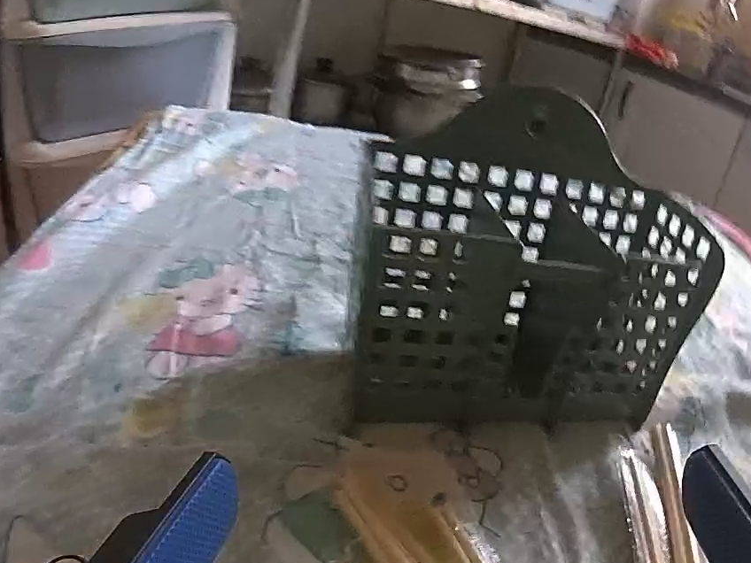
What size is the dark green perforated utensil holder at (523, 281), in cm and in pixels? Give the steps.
True size ≈ 17.0 cm
Opposite edges: (534, 420), (548, 89)
Apparent size = √((548 - 534)² + (420 - 89)²) = 331 px
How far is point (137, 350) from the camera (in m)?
0.26
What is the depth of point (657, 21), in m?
1.75
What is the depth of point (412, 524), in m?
0.21
